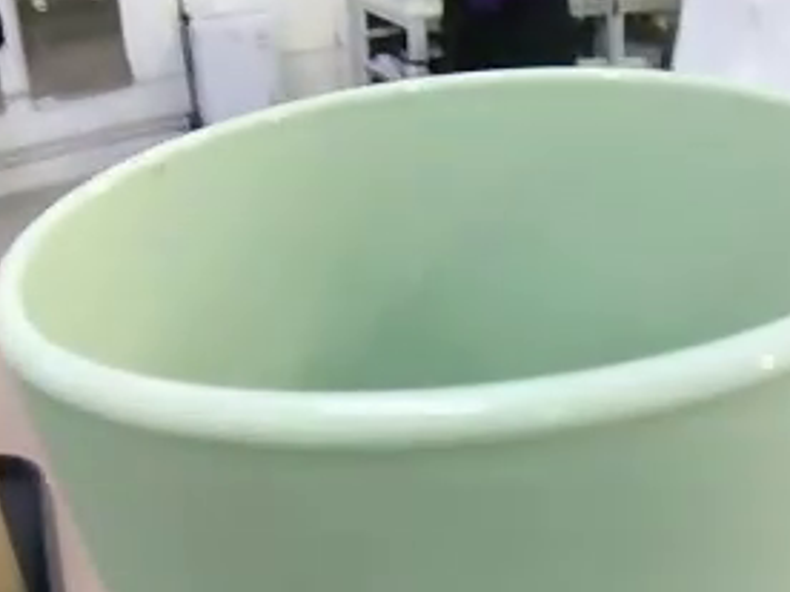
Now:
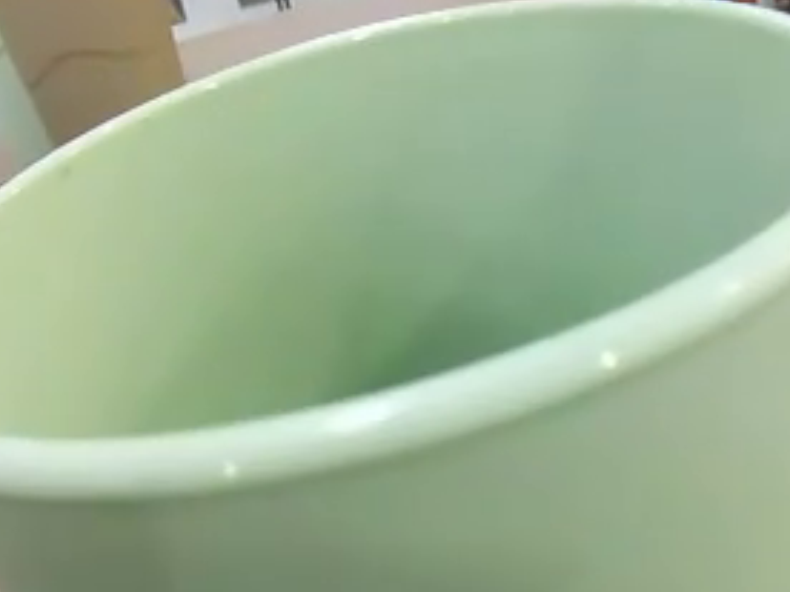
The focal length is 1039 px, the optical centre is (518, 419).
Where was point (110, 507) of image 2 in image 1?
on the gripper
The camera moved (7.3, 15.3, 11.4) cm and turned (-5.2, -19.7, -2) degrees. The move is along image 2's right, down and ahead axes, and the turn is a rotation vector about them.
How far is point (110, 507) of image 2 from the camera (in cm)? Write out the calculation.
Same point in image 1: it moves with the camera, so can't triangulate
Estimated depth: about 5.1 cm
